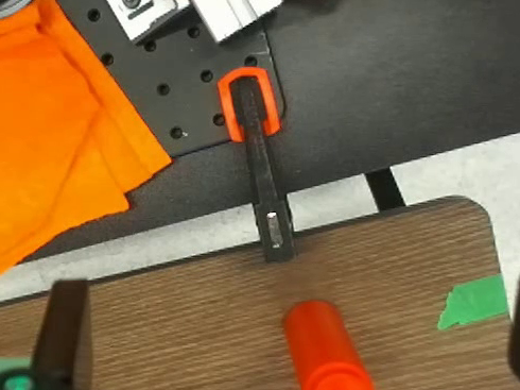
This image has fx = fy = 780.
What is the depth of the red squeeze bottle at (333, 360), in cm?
40.2
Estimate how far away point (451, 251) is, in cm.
45.3
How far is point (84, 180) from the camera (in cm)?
44.2
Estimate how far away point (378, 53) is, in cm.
43.0
